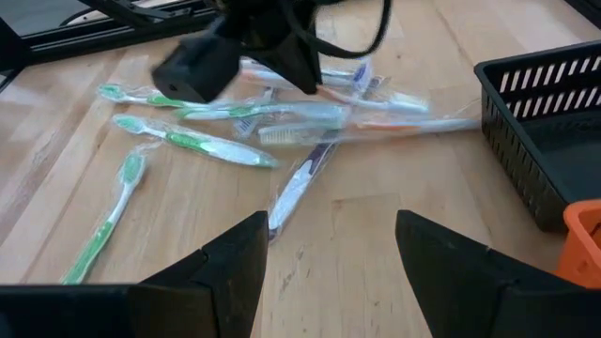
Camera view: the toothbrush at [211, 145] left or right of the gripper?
left
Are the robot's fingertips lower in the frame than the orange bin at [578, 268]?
no
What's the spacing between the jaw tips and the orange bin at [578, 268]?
4.4 in
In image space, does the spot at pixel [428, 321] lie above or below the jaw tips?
below
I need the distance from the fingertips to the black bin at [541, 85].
7.6 in
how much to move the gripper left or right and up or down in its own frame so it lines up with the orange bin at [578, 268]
4.3 in to the right; 1.1 in down
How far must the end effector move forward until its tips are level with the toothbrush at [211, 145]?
6.4 in
